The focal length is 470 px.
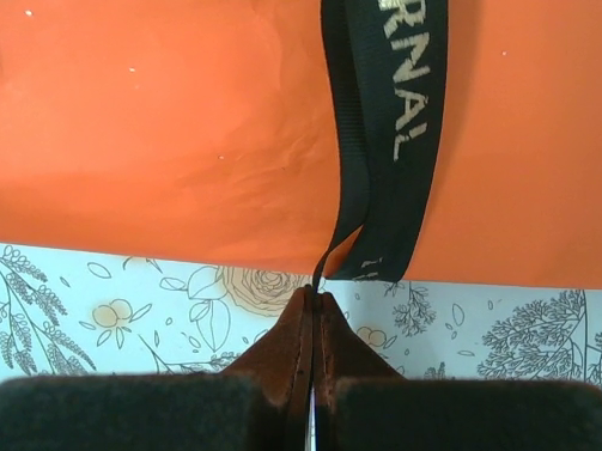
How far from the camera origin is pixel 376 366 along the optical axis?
0.279 ft

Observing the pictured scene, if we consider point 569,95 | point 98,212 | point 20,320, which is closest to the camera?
point 569,95

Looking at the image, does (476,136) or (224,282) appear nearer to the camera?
(476,136)

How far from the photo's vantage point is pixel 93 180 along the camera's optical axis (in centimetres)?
17.0

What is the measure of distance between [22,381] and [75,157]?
0.489 feet

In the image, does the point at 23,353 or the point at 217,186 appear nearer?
the point at 217,186

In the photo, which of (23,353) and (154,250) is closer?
(154,250)

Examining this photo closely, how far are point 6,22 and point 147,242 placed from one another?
83 millimetres

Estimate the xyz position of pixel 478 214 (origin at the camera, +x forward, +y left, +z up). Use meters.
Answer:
(0.172, -0.066, 0.004)

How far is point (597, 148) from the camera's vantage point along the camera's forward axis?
159mm

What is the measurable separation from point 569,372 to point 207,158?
0.184 metres

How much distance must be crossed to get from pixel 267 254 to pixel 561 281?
0.392ft

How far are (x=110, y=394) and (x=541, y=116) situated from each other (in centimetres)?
16.1

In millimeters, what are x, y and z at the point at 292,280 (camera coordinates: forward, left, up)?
(191, 3, -22)

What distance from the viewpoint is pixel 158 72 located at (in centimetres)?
15.5

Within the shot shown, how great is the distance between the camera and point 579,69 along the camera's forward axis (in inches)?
5.80

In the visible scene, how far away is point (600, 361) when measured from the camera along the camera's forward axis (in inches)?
8.05

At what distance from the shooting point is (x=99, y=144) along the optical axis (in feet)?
0.541

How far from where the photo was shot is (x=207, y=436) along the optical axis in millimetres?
32

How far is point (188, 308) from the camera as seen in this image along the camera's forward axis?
19.6 centimetres

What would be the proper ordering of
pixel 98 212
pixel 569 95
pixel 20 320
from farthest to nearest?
pixel 20 320 → pixel 98 212 → pixel 569 95

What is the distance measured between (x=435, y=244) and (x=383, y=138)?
0.058 m

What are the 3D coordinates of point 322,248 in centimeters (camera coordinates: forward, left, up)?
(18.0, -0.8, -0.9)
